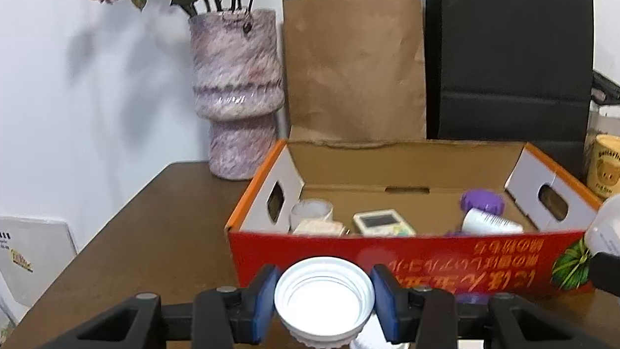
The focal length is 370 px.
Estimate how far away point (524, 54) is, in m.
0.44
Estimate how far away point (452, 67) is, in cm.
45.6
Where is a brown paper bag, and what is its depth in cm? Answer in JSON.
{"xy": [354, 50], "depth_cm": 50.1}
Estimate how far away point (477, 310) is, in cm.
10.1
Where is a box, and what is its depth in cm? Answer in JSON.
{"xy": [415, 178], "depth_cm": 47.5}
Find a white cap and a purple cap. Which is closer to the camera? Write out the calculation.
White cap: pixel (323, 300), depth ≈ 13.4 cm
Purple cap: pixel (478, 198), depth ≈ 41.3 cm
Compare the depths: 13.4 < 41.3
Closer to the camera: white cap
